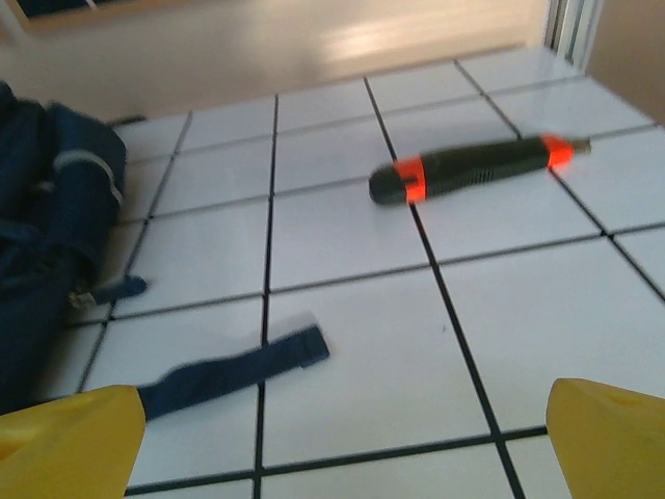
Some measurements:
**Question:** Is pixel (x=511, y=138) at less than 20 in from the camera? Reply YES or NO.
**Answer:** YES

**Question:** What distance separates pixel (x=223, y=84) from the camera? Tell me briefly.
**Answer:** Pixel (x=223, y=84) sits 48.3 cm from the camera.

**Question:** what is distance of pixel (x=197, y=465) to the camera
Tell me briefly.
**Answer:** The camera is separated from pixel (x=197, y=465) by 17.7 cm.

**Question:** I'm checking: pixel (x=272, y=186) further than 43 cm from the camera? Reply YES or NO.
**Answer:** NO

